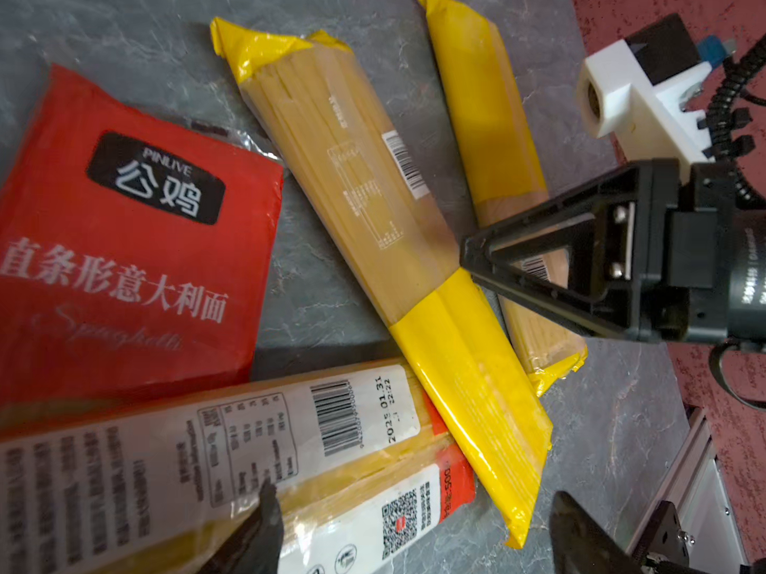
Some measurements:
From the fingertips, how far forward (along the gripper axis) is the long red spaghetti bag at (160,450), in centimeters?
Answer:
About 1.8 centimeters.
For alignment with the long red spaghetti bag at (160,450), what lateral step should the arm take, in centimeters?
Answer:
Left by 7.6 centimeters.
